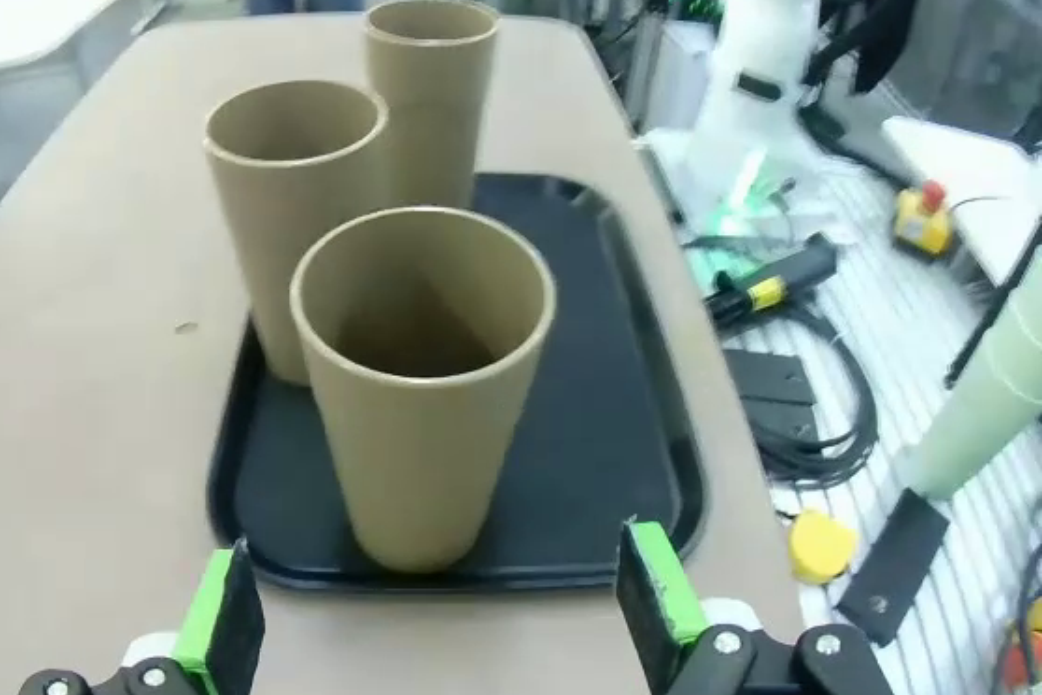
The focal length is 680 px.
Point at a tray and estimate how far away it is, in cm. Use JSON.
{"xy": [600, 458], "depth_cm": 36.5}
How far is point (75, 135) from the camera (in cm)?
60.5
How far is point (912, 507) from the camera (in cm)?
48.0
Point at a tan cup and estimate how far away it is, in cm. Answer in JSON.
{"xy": [329, 170], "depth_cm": 28.1}
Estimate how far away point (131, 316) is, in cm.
42.9
